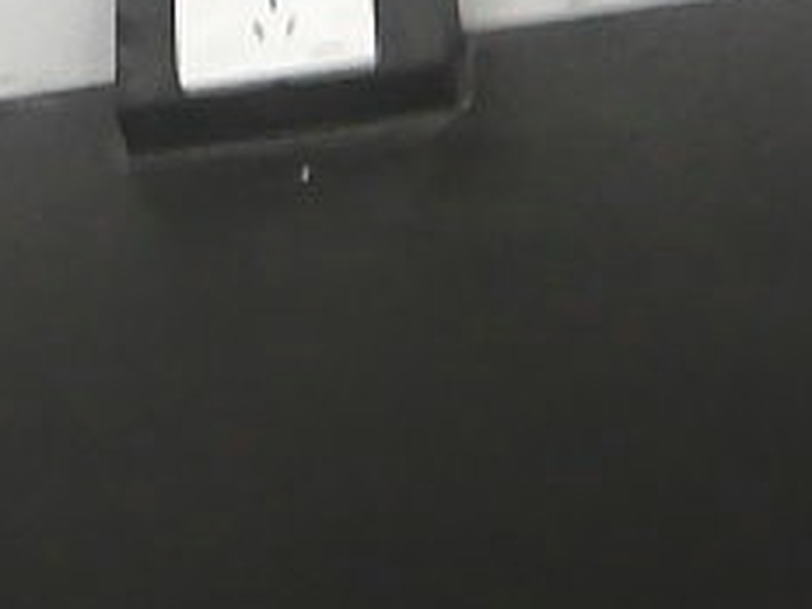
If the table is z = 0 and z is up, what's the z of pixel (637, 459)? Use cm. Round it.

0

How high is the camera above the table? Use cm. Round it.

30

